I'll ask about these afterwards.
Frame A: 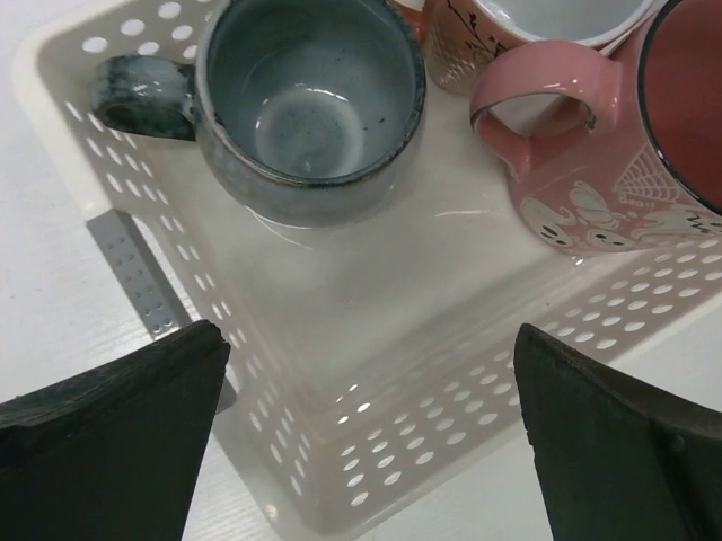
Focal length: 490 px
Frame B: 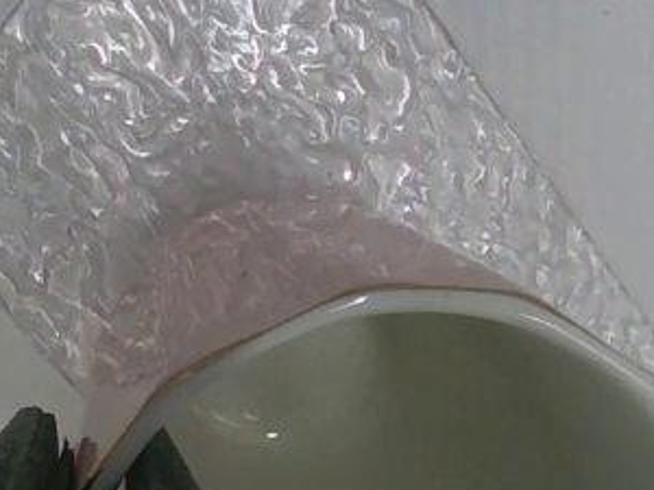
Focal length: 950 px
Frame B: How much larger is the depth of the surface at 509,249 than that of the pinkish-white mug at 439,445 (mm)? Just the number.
67
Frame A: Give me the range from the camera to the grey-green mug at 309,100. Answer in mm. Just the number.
250
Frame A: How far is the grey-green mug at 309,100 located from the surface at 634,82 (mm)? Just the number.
153
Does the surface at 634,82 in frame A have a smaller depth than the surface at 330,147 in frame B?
Yes
